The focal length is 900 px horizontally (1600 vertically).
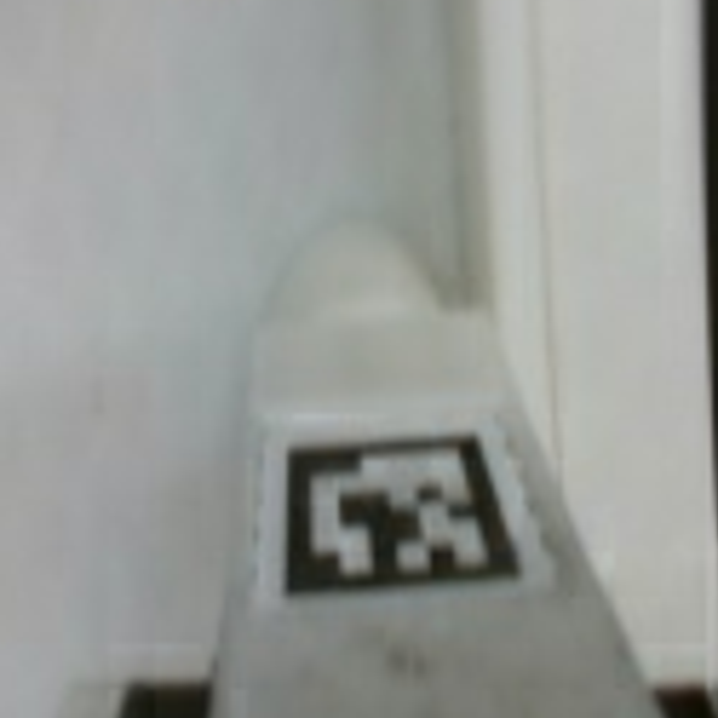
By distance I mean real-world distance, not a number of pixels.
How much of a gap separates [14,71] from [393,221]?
59 millimetres

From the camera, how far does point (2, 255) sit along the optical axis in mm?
140

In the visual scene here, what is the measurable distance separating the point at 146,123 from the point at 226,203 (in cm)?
1.4

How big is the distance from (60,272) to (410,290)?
0.180 feet

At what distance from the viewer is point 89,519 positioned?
0.489ft

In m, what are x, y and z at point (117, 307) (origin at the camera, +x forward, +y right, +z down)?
(0.143, -0.038, -0.005)

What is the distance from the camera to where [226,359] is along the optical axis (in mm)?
146

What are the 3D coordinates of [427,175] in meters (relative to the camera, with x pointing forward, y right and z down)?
(0.142, 0.011, -0.016)

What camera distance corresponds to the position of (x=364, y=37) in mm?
138

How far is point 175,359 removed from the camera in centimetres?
14.5

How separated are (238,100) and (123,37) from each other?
0.018 meters

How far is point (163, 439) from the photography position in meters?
0.148

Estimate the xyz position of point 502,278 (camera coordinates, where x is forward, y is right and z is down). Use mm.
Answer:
(135, 21, -7)

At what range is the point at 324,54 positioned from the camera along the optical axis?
0.452ft

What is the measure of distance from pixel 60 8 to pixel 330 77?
41 millimetres

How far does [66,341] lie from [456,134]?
0.065m

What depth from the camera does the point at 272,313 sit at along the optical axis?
0.468ft

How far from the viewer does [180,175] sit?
14.0 centimetres
